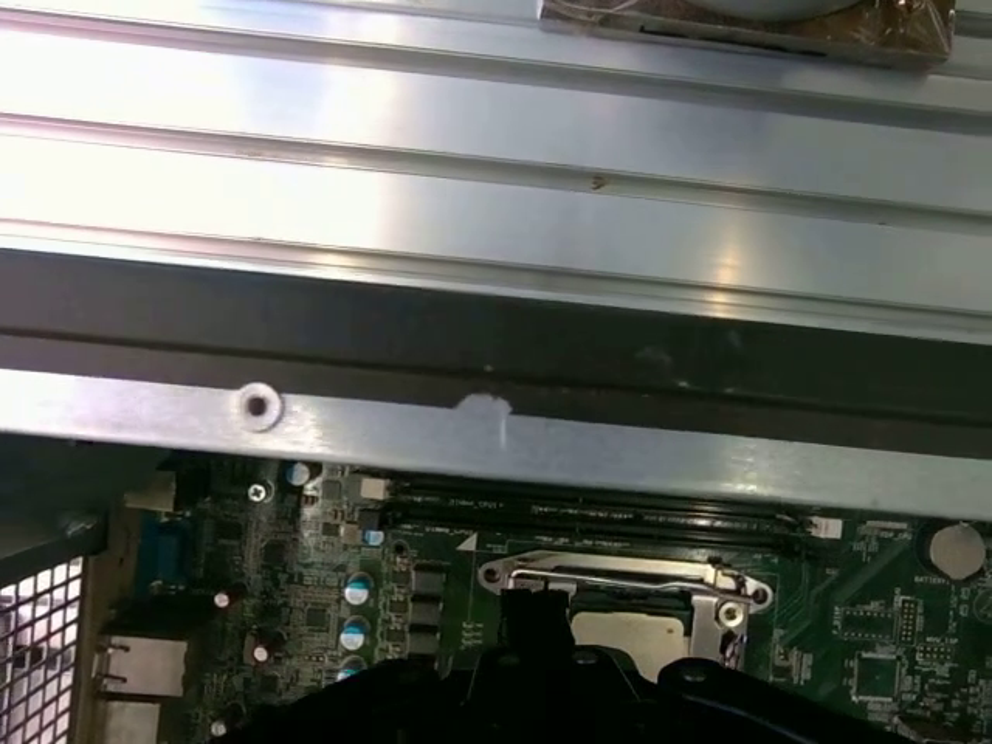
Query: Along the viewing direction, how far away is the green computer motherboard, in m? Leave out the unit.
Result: 0.209
